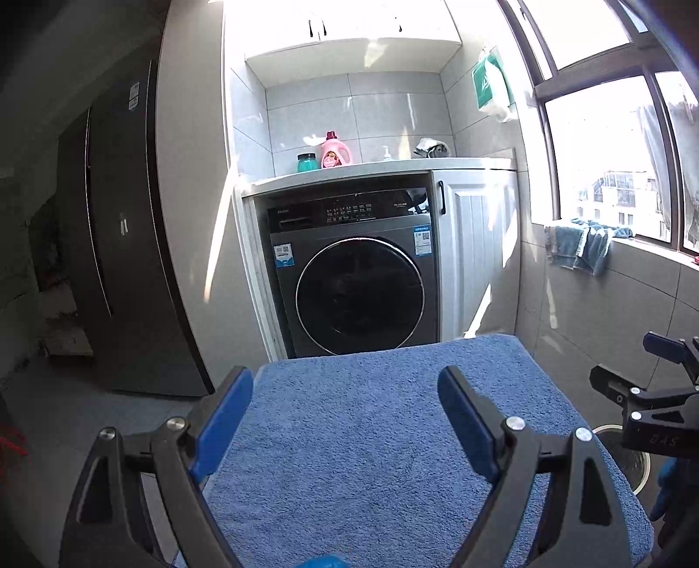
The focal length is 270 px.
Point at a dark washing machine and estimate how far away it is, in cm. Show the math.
Location: (353, 259)
Endpoints: (278, 281), (435, 264)
Span in the image = sqrt((435 - 278)^2 + (281 - 264)^2) = 158 px
Actual span ≈ 59.3 cm
Distance = focal length * actual span / span in the image = 270 * 59.3 / 158 = 101.3 cm
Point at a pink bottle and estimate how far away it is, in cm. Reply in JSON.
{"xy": [336, 152], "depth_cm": 132.0}
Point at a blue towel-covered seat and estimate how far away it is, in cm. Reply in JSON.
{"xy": [345, 460], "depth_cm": 32.6}
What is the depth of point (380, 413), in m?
0.408
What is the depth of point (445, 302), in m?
1.046
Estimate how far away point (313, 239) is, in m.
0.927
